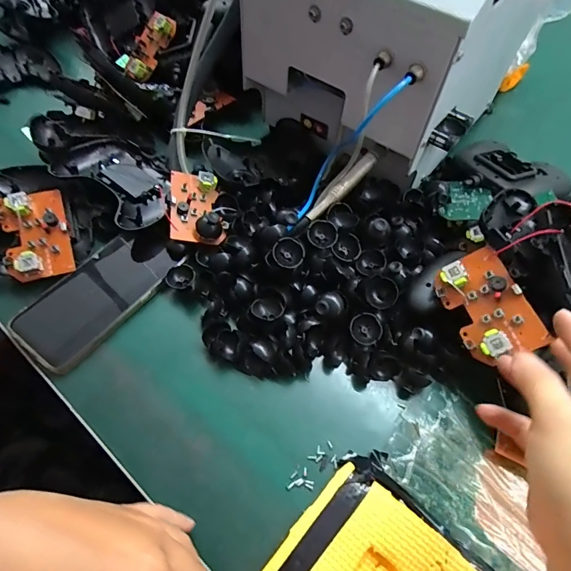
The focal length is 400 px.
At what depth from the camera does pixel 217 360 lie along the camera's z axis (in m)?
0.362

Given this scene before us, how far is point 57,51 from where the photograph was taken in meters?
0.639

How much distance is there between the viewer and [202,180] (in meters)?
0.429

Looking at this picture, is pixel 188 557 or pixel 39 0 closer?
pixel 188 557

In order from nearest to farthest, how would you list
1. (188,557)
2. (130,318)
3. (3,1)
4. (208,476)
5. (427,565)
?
(188,557) → (427,565) → (208,476) → (130,318) → (3,1)

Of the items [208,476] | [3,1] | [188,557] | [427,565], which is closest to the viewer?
[188,557]

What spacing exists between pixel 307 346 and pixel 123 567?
207 millimetres

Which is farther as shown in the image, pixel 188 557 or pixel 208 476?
pixel 208 476

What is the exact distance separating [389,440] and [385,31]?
0.331 metres

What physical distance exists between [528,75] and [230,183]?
54.1 cm

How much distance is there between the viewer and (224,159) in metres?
0.463

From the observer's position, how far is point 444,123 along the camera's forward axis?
0.389 meters

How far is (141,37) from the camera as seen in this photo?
1.841 feet

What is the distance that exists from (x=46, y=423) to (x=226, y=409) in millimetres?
588

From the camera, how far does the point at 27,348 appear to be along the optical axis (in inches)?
13.58

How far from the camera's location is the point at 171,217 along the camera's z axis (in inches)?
15.74

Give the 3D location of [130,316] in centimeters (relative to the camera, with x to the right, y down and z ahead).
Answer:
(-14.6, 3.0, 37.5)

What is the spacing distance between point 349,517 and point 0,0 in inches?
31.88

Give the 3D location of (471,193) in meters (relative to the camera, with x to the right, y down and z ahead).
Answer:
(0.207, -0.103, 0.445)

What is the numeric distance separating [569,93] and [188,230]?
636 millimetres

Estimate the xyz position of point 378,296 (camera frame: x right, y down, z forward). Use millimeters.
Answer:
(84, 10, 359)

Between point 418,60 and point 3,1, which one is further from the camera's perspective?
point 3,1

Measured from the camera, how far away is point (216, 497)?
29.8 centimetres
